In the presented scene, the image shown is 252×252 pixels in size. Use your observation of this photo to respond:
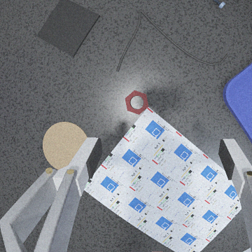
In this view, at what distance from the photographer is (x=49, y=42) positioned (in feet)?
1.346

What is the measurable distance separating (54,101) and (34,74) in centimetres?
7.2

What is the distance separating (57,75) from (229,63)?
1.103 feet

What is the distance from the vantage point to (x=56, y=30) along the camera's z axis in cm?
40.7

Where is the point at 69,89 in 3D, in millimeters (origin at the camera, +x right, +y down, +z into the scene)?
(-110, -70, 423)

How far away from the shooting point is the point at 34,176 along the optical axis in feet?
1.467

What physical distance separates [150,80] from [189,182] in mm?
213

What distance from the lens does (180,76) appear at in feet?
1.325

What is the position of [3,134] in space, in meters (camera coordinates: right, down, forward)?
(-0.268, 0.017, 0.444)

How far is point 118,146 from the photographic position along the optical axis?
42.6cm

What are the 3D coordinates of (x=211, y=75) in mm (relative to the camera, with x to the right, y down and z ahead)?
(160, -98, 399)

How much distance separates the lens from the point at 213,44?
1.286 feet

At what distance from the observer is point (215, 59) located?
0.395 meters

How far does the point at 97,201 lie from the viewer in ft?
1.448

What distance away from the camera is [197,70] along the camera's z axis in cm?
40.0
